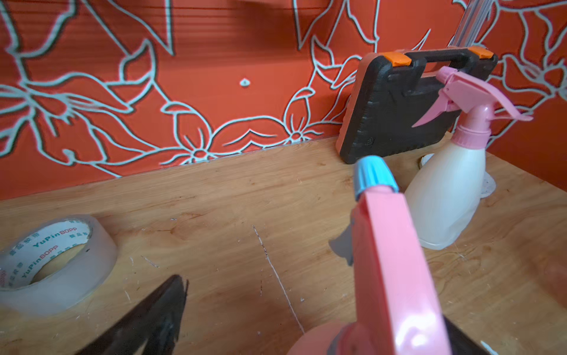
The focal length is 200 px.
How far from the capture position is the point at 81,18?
0.272m

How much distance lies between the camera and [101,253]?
23.2cm

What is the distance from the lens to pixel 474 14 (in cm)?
48.9

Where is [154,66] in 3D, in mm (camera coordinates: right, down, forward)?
(-221, -164, 331)

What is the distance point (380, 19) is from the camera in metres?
0.428

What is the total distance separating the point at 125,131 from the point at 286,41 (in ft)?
1.118

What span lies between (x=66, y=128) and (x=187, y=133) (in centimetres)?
18.0

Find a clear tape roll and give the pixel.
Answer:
(77, 286)

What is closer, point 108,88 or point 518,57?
point 108,88

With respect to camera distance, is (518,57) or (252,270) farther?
(518,57)

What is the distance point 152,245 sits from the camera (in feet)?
0.890

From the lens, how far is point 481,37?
49.7 centimetres

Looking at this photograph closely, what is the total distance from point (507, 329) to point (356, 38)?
19.14 inches

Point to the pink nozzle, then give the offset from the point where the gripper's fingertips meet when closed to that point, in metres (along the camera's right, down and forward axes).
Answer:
(469, 92), offset (0.187, -0.126, 0.107)

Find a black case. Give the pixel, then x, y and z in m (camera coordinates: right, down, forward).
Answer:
[399, 123], at (0.207, -0.083, 0.365)

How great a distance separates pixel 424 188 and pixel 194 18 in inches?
16.29

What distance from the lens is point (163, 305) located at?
0.264 ft

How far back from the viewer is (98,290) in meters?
0.228

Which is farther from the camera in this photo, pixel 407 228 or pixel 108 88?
pixel 108 88

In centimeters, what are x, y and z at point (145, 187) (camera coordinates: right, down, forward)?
(-25.3, 2.7, 35.4)
